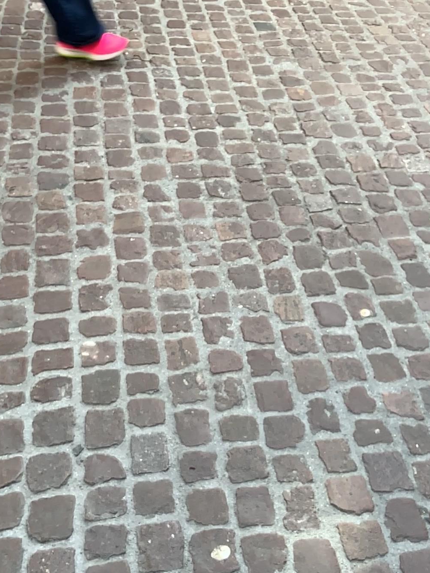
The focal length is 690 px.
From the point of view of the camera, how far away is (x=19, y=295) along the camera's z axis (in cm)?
192

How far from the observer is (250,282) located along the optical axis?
2.00m

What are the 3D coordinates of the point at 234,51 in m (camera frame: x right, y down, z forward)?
(0.09, -1.04, 3.10)

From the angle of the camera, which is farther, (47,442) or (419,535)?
(47,442)

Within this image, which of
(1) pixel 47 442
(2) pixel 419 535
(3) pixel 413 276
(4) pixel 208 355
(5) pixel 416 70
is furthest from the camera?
(5) pixel 416 70

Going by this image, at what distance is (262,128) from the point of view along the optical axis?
2618 mm

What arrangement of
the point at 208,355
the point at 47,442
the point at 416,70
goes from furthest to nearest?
the point at 416,70 > the point at 208,355 > the point at 47,442

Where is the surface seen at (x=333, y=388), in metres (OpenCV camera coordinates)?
(0.30, 0.26, 1.73)

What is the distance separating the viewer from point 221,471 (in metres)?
1.55

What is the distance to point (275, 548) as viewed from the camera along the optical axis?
1415 mm

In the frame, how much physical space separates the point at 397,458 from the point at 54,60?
2.14 metres

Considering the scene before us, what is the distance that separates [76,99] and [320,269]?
1.23 metres

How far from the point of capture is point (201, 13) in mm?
3404

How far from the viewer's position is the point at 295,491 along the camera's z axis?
59.6 inches

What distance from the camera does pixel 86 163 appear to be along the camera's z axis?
7.77 ft

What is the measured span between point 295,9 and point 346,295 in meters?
2.08

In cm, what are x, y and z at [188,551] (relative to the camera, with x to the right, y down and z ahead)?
(-5, 55, 141)

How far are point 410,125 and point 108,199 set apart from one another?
4.12 feet

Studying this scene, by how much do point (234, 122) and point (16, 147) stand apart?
80cm

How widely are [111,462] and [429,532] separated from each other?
0.72 metres

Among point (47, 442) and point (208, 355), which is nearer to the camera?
point (47, 442)

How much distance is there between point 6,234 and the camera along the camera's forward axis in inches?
82.4
